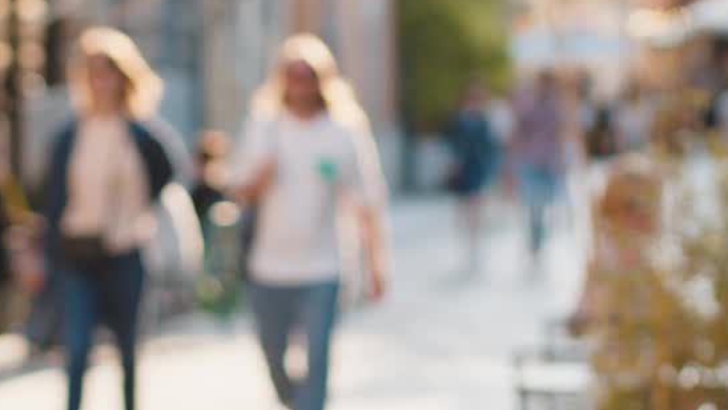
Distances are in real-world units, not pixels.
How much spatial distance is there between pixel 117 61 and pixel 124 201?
56cm

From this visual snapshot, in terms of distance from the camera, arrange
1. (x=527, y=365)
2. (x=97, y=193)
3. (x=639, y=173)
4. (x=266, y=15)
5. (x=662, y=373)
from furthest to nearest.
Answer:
(x=266, y=15)
(x=527, y=365)
(x=97, y=193)
(x=639, y=173)
(x=662, y=373)

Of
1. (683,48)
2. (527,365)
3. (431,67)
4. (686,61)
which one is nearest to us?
(527,365)

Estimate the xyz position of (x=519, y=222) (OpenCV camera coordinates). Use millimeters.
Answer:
(1944, 224, 42100)

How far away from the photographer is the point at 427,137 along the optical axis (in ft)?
175

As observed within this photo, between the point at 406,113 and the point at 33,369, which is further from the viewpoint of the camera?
the point at 406,113

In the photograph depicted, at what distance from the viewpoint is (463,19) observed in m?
53.3

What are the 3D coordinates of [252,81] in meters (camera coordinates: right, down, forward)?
(-1.36, -1.49, 40.95)

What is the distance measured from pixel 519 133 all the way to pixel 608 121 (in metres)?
28.3

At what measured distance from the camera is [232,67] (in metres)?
39.7

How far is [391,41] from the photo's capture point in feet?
170

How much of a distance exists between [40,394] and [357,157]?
4592 mm

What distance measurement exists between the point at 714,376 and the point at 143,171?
495 cm

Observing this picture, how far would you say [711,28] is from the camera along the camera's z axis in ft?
181

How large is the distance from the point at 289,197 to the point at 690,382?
4491 millimetres

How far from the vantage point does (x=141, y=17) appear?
96.0 feet

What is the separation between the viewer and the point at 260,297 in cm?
1339

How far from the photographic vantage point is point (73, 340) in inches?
529

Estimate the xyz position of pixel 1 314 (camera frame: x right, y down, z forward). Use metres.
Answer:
(-2.35, 0.71, 21.88)

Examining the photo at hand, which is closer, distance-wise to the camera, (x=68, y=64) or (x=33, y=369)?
(x=33, y=369)

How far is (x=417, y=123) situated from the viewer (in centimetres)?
5323

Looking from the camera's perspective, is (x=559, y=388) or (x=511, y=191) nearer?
(x=559, y=388)

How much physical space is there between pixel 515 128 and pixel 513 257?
2.41 metres
